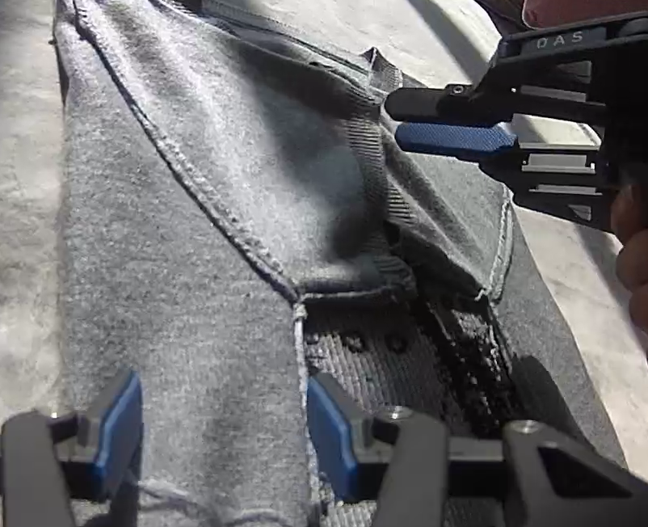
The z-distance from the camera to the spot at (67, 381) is 16 cm.
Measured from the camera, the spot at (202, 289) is 21 cm away.
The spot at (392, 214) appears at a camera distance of 31 cm.
